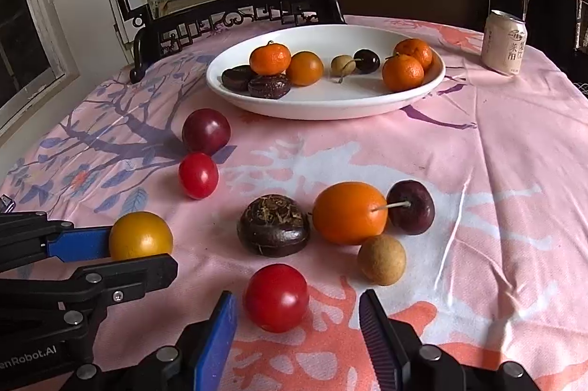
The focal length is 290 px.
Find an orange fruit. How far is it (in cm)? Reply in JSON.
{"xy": [345, 216], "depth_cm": 14.8}
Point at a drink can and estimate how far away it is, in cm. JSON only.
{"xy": [504, 42], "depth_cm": 27.1}
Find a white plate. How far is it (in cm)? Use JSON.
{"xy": [358, 102], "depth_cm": 20.0}
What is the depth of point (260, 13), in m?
0.433
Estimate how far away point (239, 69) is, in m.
0.279
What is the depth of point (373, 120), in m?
0.235
